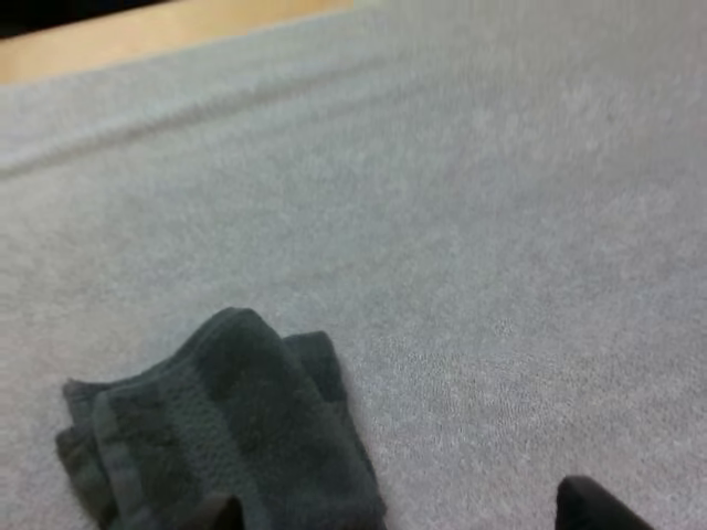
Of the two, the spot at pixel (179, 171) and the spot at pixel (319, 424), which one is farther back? the spot at pixel (179, 171)
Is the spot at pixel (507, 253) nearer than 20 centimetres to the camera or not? no
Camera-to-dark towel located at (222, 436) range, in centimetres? 38 centimetres
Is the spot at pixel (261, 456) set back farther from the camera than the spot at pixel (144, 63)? no
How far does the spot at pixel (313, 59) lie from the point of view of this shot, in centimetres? 51 centimetres
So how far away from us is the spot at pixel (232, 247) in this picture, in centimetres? 45 centimetres
